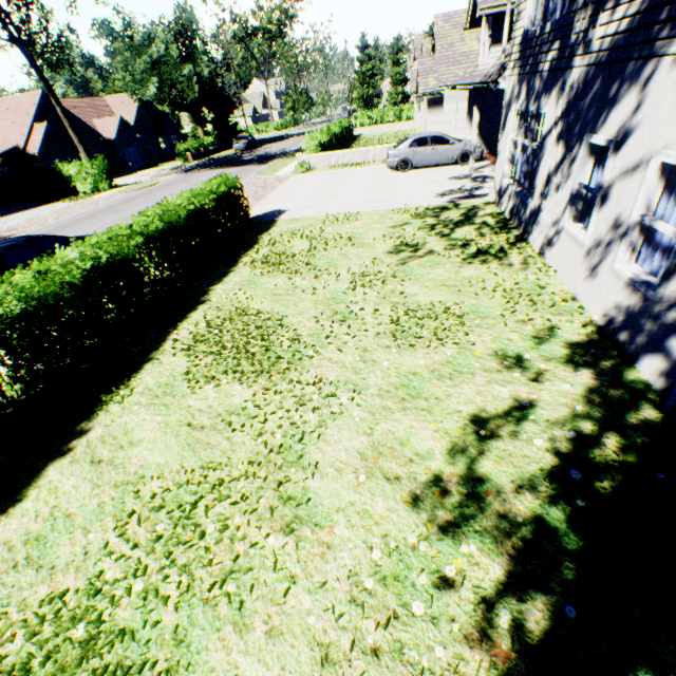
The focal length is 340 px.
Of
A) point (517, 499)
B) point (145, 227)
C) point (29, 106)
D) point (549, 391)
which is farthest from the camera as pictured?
point (29, 106)

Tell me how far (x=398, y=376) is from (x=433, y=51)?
34.2m

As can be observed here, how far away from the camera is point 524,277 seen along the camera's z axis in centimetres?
715

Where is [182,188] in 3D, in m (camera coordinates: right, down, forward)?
(-10.86, -10.42, 23.56)

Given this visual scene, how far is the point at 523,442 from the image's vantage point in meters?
4.04

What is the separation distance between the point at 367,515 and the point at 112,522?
9.57ft

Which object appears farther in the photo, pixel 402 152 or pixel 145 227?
pixel 402 152

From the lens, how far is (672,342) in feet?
13.5

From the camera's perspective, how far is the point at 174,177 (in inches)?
1137

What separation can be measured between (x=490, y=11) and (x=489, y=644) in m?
16.8

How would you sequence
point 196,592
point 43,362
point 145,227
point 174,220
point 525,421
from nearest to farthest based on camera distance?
point 196,592 → point 525,421 → point 43,362 → point 145,227 → point 174,220

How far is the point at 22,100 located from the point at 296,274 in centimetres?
4126

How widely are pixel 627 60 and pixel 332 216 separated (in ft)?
30.4

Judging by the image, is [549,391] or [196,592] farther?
[549,391]

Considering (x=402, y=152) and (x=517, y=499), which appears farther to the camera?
(x=402, y=152)

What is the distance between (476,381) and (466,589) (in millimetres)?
2687

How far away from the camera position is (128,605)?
3170 millimetres

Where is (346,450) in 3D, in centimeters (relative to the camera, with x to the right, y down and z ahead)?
(11, 142, 426)

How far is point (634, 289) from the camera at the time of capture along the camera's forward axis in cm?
477

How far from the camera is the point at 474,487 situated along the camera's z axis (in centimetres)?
366

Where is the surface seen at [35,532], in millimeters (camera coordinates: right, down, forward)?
(-3485, 2244, 3893)

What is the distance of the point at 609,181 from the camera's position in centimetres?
527

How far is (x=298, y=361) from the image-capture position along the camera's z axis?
5844 millimetres
